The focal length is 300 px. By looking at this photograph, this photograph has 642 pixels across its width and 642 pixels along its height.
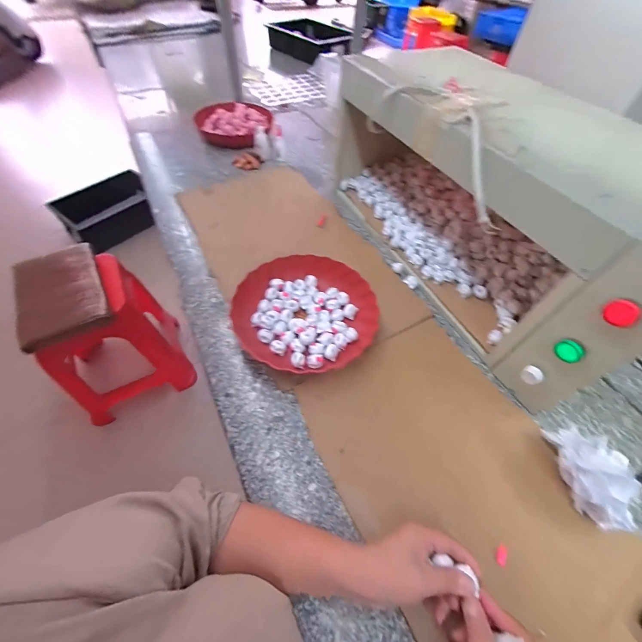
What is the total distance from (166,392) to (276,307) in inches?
38.34

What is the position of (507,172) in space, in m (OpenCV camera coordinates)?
(0.226, -0.180, 0.362)

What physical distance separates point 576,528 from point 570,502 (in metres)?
0.03

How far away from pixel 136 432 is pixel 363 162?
1354 millimetres

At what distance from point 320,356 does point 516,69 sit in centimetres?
206.5

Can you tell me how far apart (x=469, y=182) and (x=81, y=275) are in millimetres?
1268

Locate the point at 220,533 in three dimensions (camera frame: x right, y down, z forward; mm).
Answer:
(-103, 219, 308)

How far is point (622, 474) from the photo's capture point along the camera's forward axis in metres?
0.34

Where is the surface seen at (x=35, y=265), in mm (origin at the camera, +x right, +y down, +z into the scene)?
(-907, -175, 947)

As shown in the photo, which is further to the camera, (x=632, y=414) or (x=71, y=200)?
(x=71, y=200)

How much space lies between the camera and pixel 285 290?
569mm

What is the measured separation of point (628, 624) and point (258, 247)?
2.553 ft

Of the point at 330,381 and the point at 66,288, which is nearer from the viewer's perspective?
the point at 330,381

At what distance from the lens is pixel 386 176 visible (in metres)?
0.75

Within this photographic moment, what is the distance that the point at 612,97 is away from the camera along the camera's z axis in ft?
4.40

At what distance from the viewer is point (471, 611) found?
0.28 meters

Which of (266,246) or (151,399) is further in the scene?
(151,399)

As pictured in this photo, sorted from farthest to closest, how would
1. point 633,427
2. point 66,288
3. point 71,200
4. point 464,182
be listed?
1. point 71,200
2. point 66,288
3. point 633,427
4. point 464,182

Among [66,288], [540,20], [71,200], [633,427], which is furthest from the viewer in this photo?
[71,200]

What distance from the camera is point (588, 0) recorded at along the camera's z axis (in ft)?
4.20

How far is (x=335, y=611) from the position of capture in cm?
32.9

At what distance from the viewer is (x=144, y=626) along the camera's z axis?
0.18m

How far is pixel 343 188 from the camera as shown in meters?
0.79
